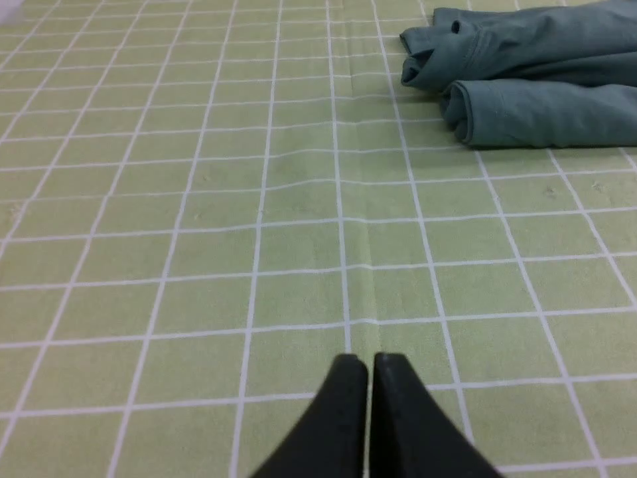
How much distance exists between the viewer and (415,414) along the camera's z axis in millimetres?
89

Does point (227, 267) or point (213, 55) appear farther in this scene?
point (213, 55)

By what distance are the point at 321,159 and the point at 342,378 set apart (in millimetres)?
315

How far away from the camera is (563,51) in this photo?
419 mm

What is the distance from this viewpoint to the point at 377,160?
40.4 cm

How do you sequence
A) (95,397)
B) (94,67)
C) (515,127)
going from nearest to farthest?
1. (95,397)
2. (515,127)
3. (94,67)

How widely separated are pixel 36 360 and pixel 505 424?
0.22m

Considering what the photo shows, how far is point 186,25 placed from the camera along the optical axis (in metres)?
0.61

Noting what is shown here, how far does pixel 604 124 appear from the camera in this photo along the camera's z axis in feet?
1.26

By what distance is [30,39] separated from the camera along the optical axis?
1.962ft

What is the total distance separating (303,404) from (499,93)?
0.25 meters

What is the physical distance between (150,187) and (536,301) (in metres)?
0.25

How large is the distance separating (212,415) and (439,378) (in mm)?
100

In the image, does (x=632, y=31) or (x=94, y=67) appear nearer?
(x=632, y=31)

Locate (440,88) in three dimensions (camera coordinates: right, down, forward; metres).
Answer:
(0.091, -0.112, 0.444)

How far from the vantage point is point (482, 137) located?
15.40 inches

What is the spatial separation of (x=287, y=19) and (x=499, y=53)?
10.18 inches

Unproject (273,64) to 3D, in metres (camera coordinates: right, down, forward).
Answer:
(-0.039, -0.152, 0.529)

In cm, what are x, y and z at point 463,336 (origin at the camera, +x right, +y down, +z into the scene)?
(6.9, 4.7, 28.2)

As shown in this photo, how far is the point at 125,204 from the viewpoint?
1.251 ft

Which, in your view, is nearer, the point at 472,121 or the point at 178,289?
the point at 178,289

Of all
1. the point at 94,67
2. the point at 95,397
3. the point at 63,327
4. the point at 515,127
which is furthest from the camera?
the point at 94,67

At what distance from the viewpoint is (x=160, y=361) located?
28.5 cm
